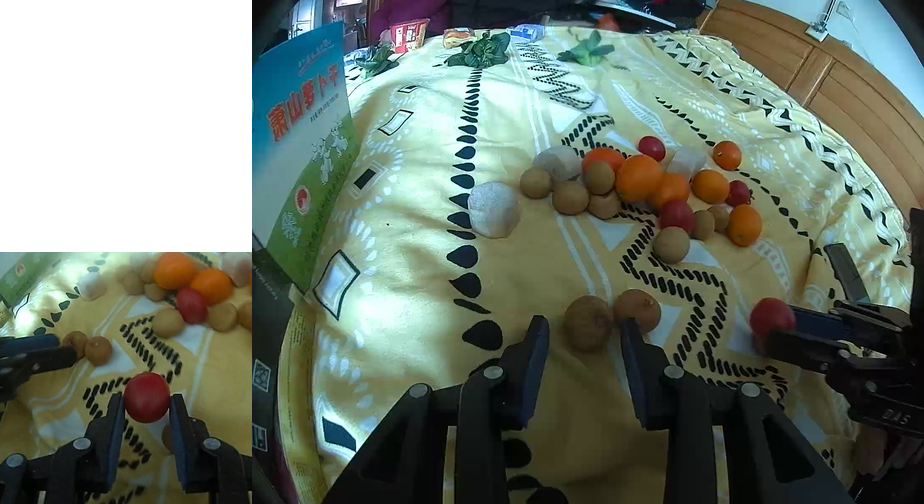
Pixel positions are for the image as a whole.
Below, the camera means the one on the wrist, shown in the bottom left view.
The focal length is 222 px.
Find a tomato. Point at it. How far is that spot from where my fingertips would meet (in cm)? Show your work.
Where the fingertips would meet: pixel (145, 410), depth ≈ 12.9 cm
Tomato: pixel (147, 396), depth ≈ 11.1 cm
Ahead = object depth − fingertip depth = 11.1 − 12.9 = -1.8 cm
Right of the fingertips ≈ 0.1 cm
Down from the fingertips ≈ -1.2 cm
Straight-line distance = √(ahead² + right² + down²) = √((-1.8)² + 0.1² + (-1.2)²) = 2.2 cm
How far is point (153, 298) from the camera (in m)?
0.22
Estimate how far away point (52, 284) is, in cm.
28.1
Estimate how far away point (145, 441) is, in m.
0.14
